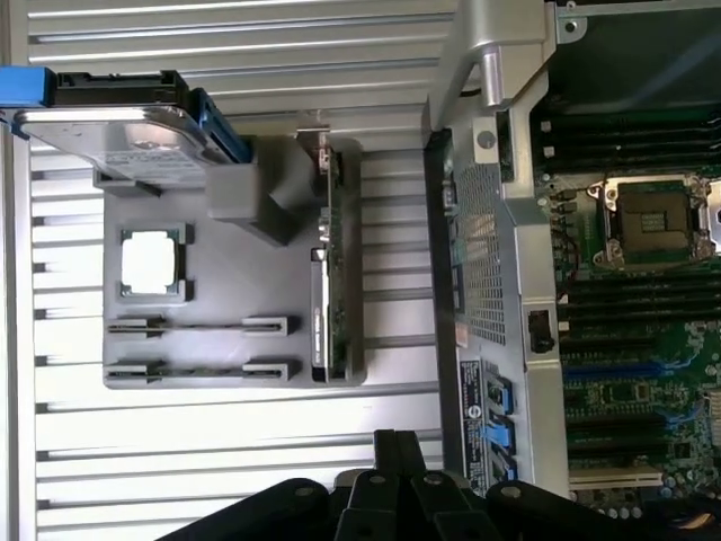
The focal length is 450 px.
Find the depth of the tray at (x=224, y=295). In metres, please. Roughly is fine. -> 0.37
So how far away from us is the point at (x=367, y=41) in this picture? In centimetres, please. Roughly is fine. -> 39
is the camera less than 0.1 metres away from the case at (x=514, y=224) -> no
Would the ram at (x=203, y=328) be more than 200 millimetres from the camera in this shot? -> yes
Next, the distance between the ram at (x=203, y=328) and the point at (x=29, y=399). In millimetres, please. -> 166
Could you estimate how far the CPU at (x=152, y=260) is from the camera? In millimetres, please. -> 357
